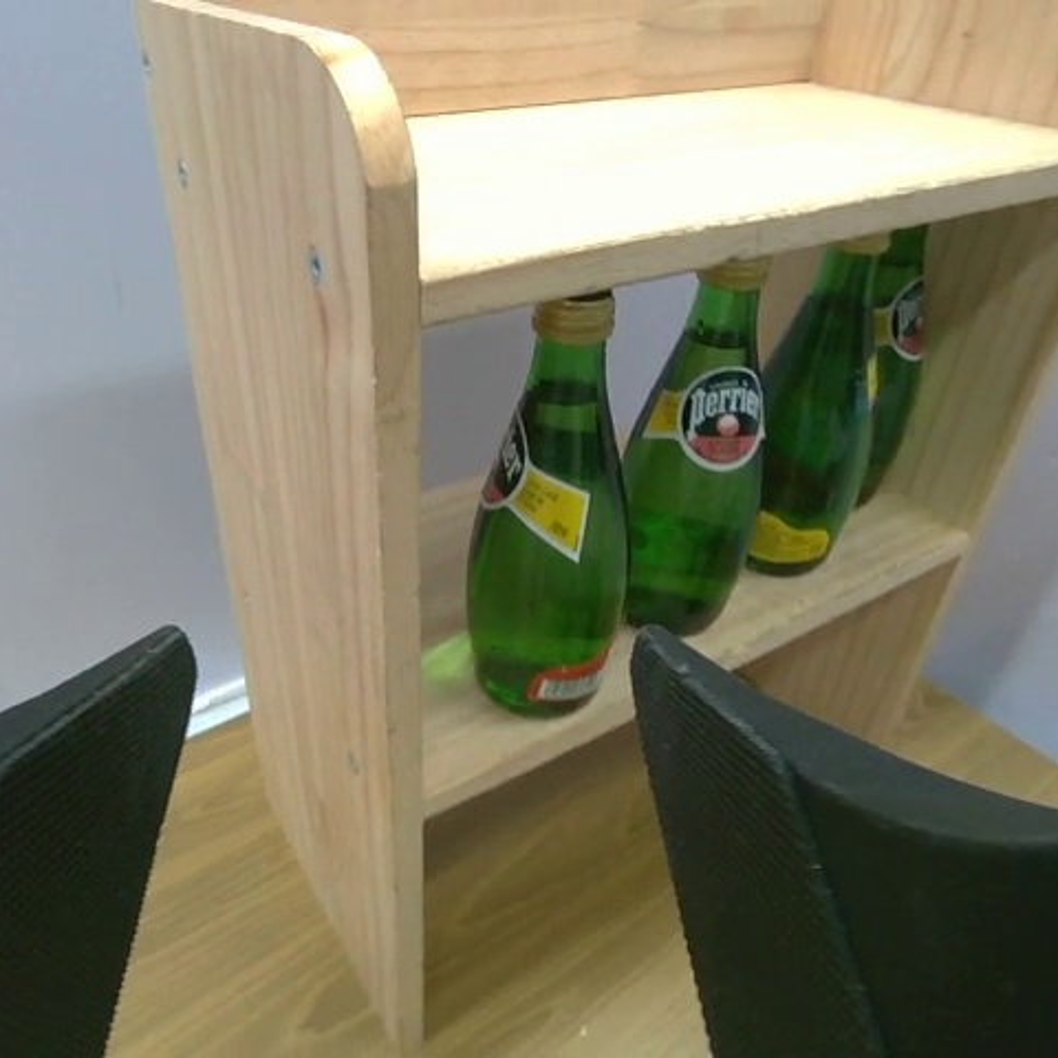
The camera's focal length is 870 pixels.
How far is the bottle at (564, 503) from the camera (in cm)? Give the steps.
Physical size ≈ 5.7 cm
Edge pixels: (479, 503), (624, 503)
Size in the image = 624 − 479 = 145 px
Distance = focal length × physical size / size in the image = 870 × 5.7 / 145 = 34.2 cm
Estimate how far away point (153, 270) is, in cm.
51.0
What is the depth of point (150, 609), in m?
0.628
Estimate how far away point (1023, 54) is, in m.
0.412
